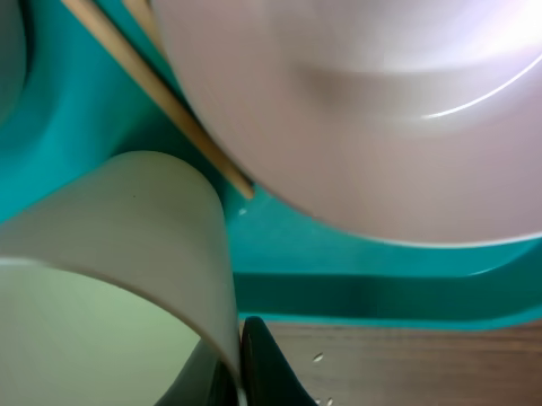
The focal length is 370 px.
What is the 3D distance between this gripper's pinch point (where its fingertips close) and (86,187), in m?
0.057

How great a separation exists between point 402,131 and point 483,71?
0.027 metres

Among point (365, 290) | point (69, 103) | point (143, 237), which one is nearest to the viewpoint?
point (143, 237)

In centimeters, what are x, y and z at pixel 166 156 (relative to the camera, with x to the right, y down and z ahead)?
(-3.9, -1.8, 13.5)

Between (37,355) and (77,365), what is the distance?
0.51 inches

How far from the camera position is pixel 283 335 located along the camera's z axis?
0.618ft

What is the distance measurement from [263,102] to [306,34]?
2.9cm

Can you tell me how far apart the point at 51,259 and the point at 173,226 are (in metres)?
0.033

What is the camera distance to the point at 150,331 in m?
0.129

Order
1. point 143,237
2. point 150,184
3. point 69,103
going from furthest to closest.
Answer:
1. point 69,103
2. point 150,184
3. point 143,237

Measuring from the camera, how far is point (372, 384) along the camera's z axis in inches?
7.81

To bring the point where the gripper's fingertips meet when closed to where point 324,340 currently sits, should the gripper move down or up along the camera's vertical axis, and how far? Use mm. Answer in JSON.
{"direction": "down", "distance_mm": 34}

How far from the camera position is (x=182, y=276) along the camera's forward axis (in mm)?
75

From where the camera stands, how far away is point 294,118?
0.336 feet

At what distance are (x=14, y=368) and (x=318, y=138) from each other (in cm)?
11.2

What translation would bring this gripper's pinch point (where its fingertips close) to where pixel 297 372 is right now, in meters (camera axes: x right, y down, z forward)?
(0.023, 0.058, 0.107)

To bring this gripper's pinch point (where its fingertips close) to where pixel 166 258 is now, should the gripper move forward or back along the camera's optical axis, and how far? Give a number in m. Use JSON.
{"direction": "back", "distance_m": 0.017}

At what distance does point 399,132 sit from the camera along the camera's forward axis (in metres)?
0.113

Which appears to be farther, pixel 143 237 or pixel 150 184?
pixel 150 184

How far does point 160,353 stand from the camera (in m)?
0.124

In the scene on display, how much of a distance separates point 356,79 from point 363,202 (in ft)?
0.136

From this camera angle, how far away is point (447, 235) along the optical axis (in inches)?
3.57

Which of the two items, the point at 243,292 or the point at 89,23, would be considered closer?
the point at 89,23

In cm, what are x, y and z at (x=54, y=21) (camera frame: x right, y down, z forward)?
(-7.3, -6.1, 11.7)

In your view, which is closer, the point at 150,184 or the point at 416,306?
the point at 150,184

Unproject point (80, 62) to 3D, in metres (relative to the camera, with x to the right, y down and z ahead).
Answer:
(-0.067, -0.050, 0.123)

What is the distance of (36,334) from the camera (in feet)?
0.361
